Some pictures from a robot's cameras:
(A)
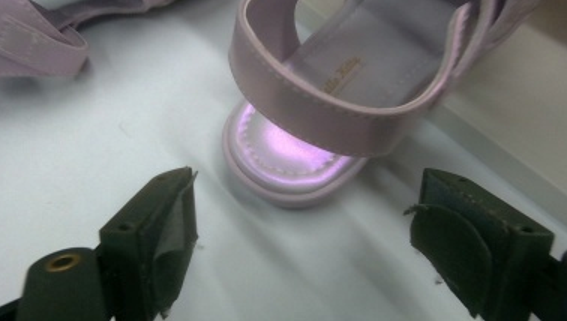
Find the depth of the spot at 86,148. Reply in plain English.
It's roughly 131 millimetres from the lens.
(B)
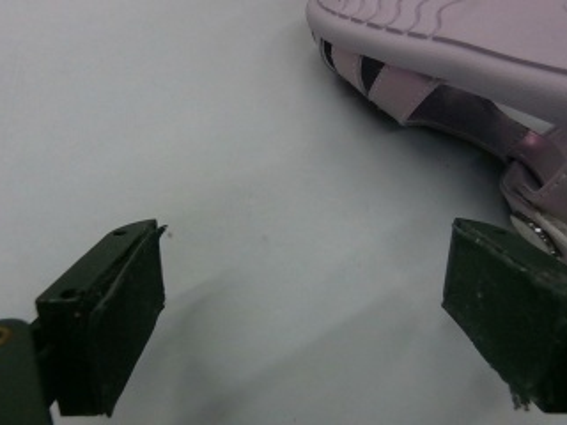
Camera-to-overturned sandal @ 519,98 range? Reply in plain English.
Roughly 95 millimetres.
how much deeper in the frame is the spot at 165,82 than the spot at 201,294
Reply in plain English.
50 millimetres farther.
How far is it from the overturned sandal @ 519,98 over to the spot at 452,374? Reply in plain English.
Estimated: 74 millimetres.
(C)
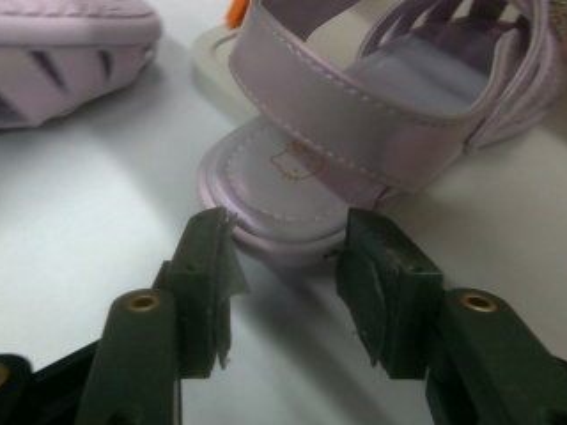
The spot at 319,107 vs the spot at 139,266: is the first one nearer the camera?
Yes
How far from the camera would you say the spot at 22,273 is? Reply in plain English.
Roughly 119 millimetres from the viewpoint.
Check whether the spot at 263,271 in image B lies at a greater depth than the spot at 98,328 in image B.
Yes
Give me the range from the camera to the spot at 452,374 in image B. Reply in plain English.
106 millimetres from the camera.
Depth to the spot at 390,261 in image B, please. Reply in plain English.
Depth: 124 millimetres.
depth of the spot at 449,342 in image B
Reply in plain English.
The spot at 449,342 in image B sits about 111 millimetres away.
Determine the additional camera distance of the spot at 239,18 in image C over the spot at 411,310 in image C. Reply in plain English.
It's 109 millimetres farther away.
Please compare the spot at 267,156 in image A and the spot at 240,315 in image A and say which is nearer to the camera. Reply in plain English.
The spot at 240,315 in image A is nearer the lens.
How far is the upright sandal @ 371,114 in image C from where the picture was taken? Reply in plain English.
The depth is 87 millimetres.
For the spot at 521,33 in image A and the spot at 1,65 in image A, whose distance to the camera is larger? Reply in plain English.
My answer is the spot at 521,33 in image A.
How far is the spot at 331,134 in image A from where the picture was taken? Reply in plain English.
95 millimetres, roughly.
